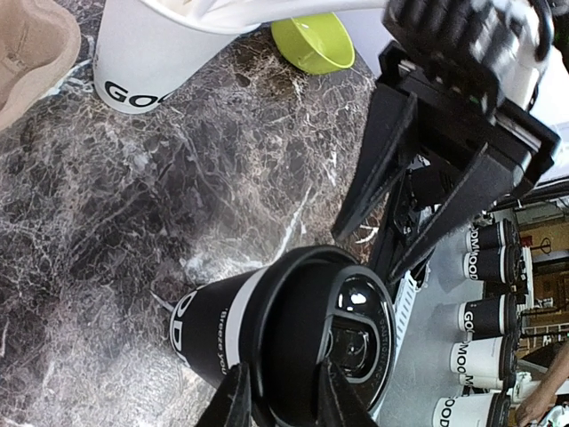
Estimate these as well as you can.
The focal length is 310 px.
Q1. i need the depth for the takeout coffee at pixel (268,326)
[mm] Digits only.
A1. 99

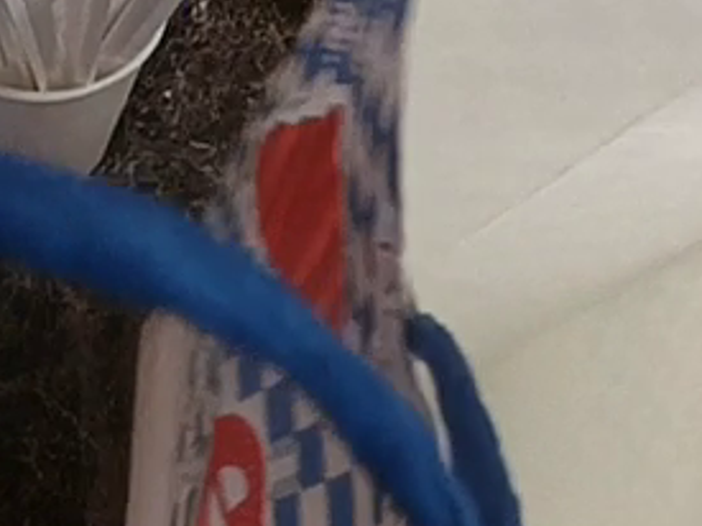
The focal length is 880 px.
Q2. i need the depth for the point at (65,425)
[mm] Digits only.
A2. 346

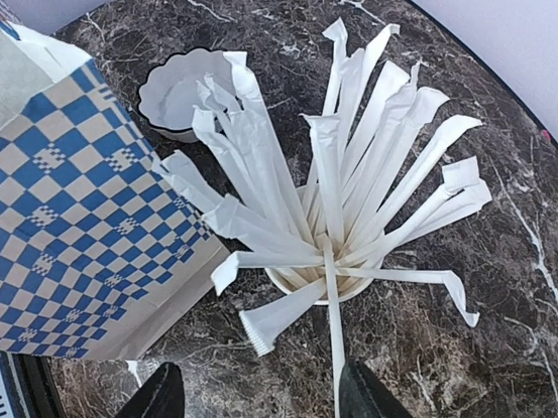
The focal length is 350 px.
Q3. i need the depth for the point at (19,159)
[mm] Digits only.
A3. 106

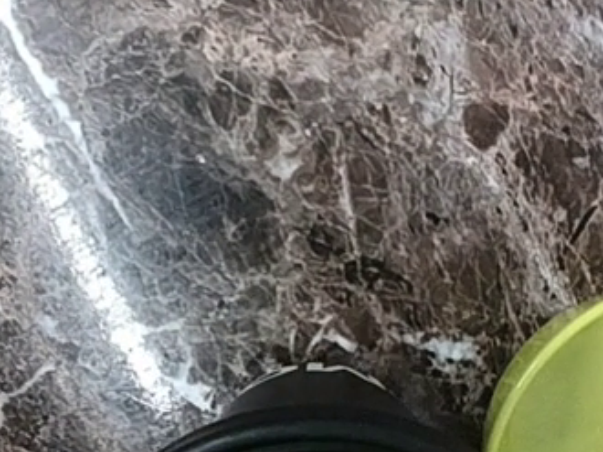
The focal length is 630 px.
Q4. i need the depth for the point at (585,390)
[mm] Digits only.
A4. 195

